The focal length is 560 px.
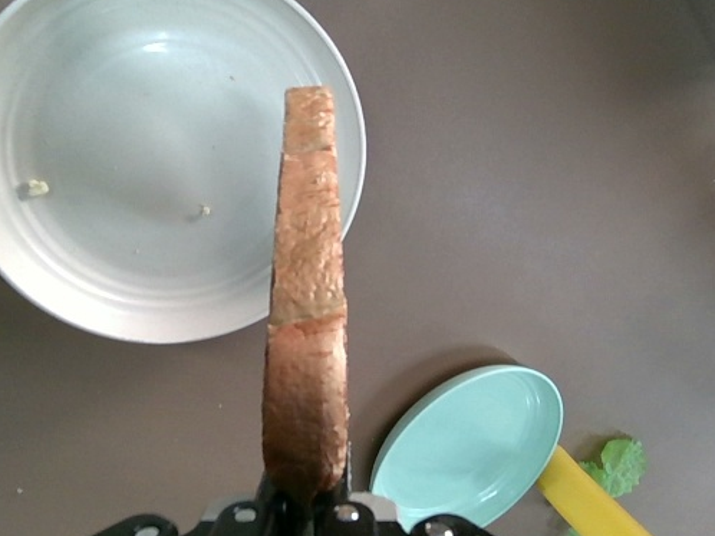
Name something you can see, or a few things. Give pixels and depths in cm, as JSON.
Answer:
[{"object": "slice", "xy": [307, 299], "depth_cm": 13.3}, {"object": "bare plate", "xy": [95, 154], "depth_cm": 27.5}]

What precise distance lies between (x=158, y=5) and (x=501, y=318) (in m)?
0.34

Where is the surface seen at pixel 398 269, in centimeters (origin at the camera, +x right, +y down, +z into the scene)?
(2.9, 0.1, 39.8)

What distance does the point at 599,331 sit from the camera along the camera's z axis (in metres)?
0.54

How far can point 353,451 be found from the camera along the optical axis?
46.5 centimetres

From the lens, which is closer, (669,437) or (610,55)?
(610,55)

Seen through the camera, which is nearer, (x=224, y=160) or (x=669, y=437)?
(x=224, y=160)

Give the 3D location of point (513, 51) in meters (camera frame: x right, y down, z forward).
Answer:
(0.101, -0.140, 0.359)

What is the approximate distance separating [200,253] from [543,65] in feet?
0.84

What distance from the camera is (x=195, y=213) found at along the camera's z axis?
0.31 metres

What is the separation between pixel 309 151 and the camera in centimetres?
16.2

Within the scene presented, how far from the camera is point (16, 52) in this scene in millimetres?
232

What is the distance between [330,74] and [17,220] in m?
0.17

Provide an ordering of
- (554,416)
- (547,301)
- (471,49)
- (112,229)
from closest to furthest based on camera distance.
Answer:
(112,229) < (471,49) < (547,301) < (554,416)

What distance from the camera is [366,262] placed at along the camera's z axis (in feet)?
1.26

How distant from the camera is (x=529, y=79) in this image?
1.227ft

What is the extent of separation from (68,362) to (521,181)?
0.33 metres

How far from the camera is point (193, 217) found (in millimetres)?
311
